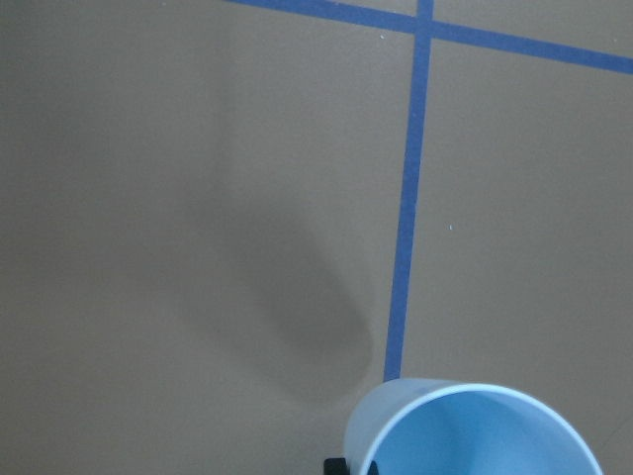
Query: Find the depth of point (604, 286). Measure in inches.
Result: The depth is 11.5 inches.
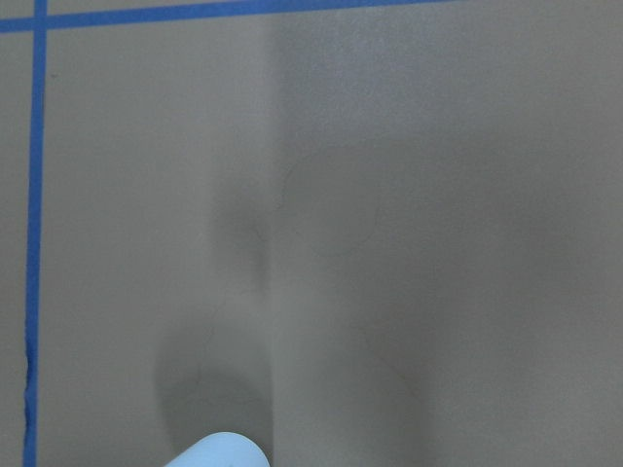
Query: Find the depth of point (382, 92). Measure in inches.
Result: The depth is 11.2 inches.
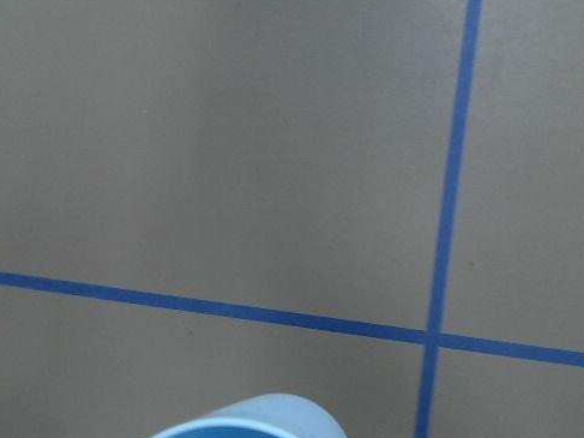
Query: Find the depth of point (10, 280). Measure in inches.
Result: The depth is 17.2 inches.
